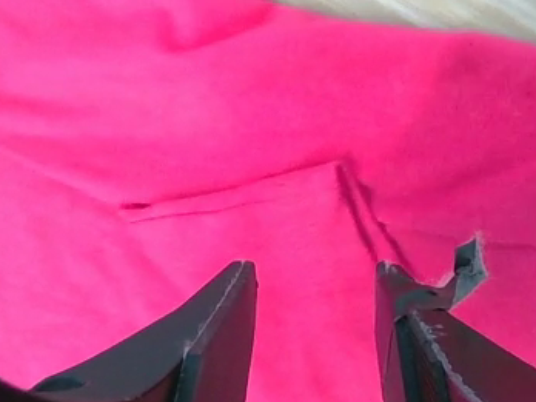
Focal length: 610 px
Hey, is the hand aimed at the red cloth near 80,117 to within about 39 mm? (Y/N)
N

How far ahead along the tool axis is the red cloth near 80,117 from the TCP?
85 mm.

